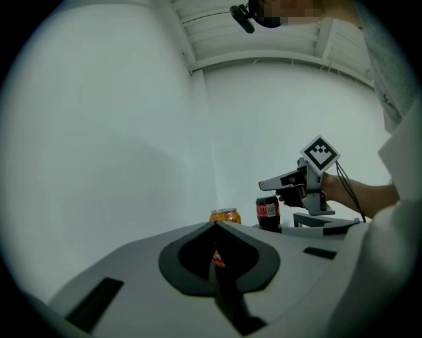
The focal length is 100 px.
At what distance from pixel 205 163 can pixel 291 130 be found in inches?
26.84

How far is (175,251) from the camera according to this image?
0.163 feet

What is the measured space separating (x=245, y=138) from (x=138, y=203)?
0.69m

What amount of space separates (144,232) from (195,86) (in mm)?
1249

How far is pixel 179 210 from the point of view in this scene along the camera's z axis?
41.8 centimetres

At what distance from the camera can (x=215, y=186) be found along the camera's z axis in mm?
579

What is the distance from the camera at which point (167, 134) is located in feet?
1.41

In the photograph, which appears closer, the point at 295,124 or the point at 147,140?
the point at 147,140

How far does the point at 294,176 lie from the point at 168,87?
28.88 inches

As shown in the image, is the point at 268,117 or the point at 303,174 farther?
the point at 268,117

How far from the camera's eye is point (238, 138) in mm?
674

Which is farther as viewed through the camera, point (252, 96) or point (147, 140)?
point (252, 96)

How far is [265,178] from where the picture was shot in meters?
0.57

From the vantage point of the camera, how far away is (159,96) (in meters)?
0.39

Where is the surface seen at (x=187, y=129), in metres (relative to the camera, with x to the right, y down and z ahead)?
(-0.180, -0.293, 0.684)

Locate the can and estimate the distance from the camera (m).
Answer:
[225, 215], 0.172 m

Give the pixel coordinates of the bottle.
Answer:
(267,214)

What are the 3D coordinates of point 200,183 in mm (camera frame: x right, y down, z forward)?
(-74, 80, 595)

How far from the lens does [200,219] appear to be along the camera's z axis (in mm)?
537
